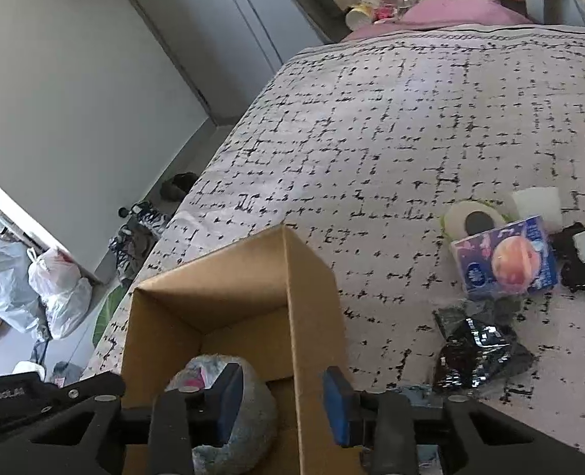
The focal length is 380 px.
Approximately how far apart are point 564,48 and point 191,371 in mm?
620

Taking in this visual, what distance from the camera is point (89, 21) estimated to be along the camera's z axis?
115.9cm

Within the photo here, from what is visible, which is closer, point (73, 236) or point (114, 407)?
point (114, 407)

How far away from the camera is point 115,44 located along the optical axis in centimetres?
127.3

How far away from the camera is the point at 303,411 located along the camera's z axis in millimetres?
180

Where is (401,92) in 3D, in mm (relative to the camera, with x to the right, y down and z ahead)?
(149, -201, 489)

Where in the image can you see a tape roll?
(475, 220)

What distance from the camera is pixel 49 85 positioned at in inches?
42.54

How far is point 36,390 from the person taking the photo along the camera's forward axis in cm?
13.3

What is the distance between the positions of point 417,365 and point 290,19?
1269 mm

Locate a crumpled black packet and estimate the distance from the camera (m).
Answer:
(477, 353), 0.209 m

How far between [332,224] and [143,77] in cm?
138.0

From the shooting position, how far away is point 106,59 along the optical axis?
1258 millimetres

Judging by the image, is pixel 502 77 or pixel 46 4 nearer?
pixel 502 77

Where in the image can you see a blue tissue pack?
(508, 263)

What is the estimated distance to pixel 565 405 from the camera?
183 millimetres

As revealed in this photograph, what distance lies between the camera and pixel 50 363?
1176 mm

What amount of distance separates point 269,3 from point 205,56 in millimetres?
413

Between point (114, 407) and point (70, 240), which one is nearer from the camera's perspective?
point (114, 407)

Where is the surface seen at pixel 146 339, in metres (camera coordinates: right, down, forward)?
(-0.123, 0.083, 0.298)
